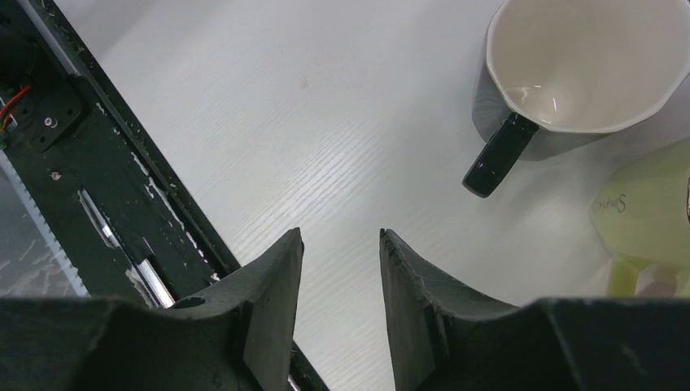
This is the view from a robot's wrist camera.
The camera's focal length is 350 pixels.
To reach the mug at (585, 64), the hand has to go right.
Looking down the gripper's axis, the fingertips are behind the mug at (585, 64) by 12 centimetres.
